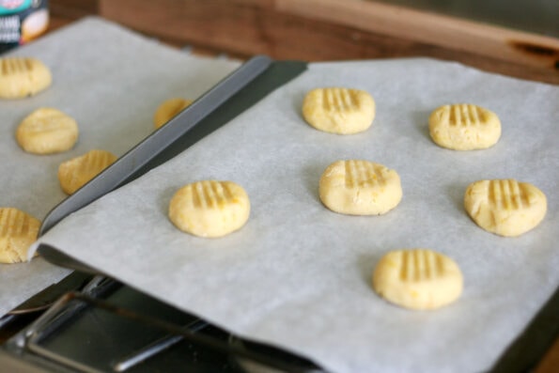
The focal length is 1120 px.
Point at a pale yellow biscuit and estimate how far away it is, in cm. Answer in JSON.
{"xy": [417, 279], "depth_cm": 55.0}
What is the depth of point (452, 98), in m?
0.718
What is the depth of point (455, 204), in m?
0.623
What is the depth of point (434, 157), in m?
0.663
